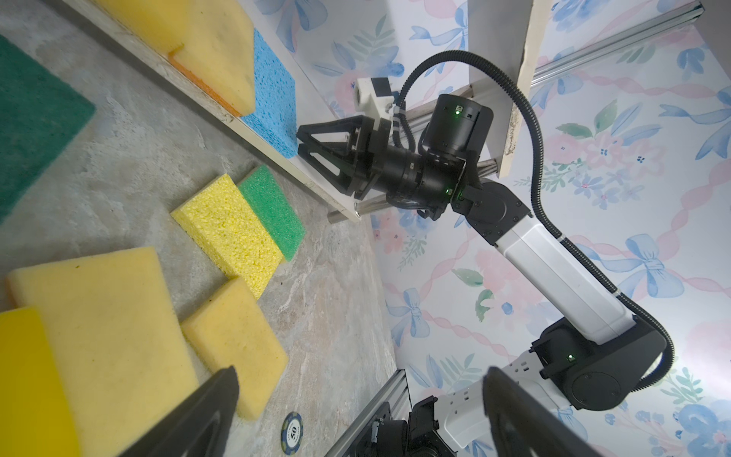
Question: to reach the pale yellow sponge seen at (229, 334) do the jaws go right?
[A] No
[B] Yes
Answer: A

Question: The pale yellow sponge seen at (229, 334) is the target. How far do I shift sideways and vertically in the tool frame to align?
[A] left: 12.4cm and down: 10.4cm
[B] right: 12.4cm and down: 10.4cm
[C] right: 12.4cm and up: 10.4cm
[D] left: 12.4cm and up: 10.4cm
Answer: A

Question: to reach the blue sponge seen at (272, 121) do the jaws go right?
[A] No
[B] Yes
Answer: A

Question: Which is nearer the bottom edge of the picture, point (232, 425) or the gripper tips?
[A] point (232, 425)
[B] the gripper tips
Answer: A

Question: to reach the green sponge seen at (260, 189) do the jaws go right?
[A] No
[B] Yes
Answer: A

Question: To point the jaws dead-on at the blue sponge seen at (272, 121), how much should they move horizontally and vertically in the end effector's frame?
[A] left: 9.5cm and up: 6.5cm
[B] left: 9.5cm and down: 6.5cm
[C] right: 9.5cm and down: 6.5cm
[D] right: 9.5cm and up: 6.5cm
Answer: A

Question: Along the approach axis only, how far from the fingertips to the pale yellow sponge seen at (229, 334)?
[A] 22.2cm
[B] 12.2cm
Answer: B

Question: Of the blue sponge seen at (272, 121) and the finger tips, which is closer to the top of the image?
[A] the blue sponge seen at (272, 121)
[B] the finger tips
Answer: A

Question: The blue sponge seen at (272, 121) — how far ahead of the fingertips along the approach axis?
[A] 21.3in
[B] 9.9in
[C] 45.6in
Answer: B

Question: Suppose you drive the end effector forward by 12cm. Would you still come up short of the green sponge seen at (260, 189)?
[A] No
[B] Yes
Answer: B

